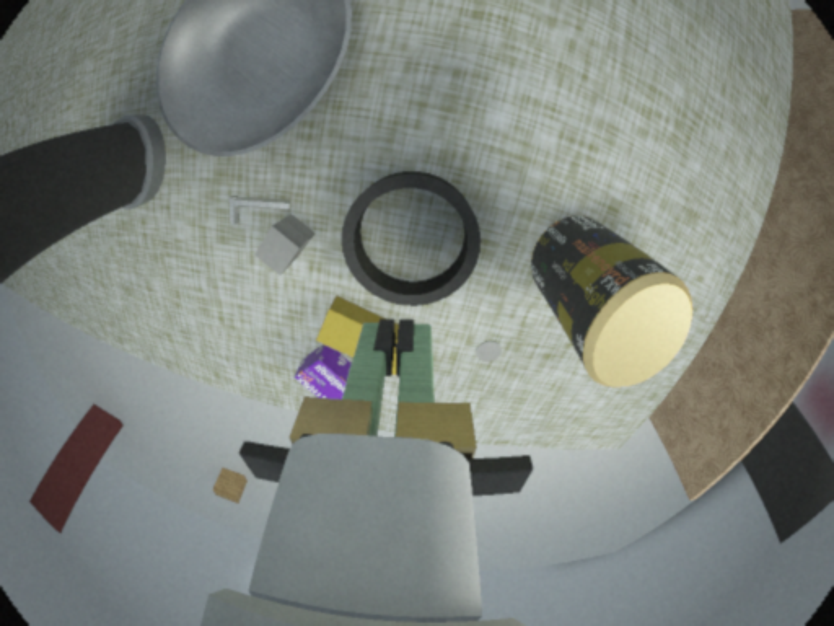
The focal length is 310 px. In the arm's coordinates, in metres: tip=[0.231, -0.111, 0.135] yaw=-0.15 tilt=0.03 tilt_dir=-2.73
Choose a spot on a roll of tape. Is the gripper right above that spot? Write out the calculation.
Roll of tape: at (409, 287)
Spot straight below the gripper: (409, 258)
Offset right in the image ≈ 0.001 m
Offset up in the image ≈ -0.018 m
Image right, in the arm's axes = (cos(yaw), sin(yaw)) = (cos(-0.15), sin(-0.15)) = (0.989, -0.149)
Image up, in the arm's axes = (-sin(yaw), cos(yaw)) = (0.149, 0.989)
Move = offset right · image right + offset up · image up = 0.001 · (0.989, -0.149) + (-0.018) · (0.149, 0.989) = (-0.002, -0.018) m
Target = tip + move = (0.231, -0.111) + (-0.002, -0.018) = (0.229, -0.129) m
Length of the move = √((-0.002)² + (-0.018)²) = 0.018 m
Lined up (within 0.02 m)? 0.018 < 0.02, so yes
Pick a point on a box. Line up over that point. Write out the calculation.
Box: at (324, 372)
Spot straight below the gripper: (409, 258)
Offset right in the image ≈ -0.073 m
Offset up in the image ≈ -0.094 m
Image right, in the arm's axes = (cos(yaw), sin(yaw)) = (cos(-0.15), sin(-0.15)) = (0.989, -0.149)
Image up, in the arm's axes = (-sin(yaw), cos(yaw)) = (0.149, 0.989)
Move = offset right · image right + offset up · image up = -0.073 · (0.989, -0.149) + (-0.094) · (0.149, 0.989) = (-0.086, -0.082) m
Target = tip + move = (0.231, -0.111) + (-0.086, -0.082) = (0.145, -0.193) m
Length of the move = √((-0.086)² + (-0.082)²) = 0.119 m
Lined up already (within 0.02 m)? 0.119 ≥ 0.02, so no
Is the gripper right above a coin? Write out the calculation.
Coin: at (489, 351)
Spot straight below the gripper: (409, 258)
Offset right in the image ≈ 0.072 m
Offset up in the image ≈ -0.084 m
Image right, in the arm's axes = (cos(yaw), sin(yaw)) = (cos(-0.15), sin(-0.15)) = (0.989, -0.149)
Image up, in the arm's axes = (-sin(yaw), cos(yaw)) = (0.149, 0.989)
Move = offset right · image right + offset up · image up = 0.072 · (0.989, -0.149) + (-0.084) · (0.149, 0.989) = (0.059, -0.094) m
Target = tip + move = (0.231, -0.111) + (0.059, -0.094) = (0.290, -0.205) m
Length of the move = √(0.059² + (-0.094)²) = 0.111 m
Lined up (within 0.02 m)? 0.111 ≥ 0.02, so no
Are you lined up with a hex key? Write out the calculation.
Hex key: at (254, 202)
Spot straight below the gripper: (409, 258)
Offset right in the image ≈ -0.118 m
Offset up in the image ≈ 0.050 m
Image right, in the arm's axes = (cos(yaw), sin(yaw)) = (cos(-0.15), sin(-0.15)) = (0.989, -0.149)
Image up, in the arm's axes = (-sin(yaw), cos(yaw)) = (0.149, 0.989)
Move = offset right · image right + offset up · image up = -0.118 · (0.989, -0.149) + 0.050 · (0.149, 0.989) = (-0.109, 0.067) m
Target = tip + move = (0.231, -0.111) + (-0.109, 0.067) = (0.122, -0.044) m
Length of the move = √((-0.109)² + 0.067²) = 0.128 m
Lined up (within 0.02 m)? 0.128 ≥ 0.02, so no
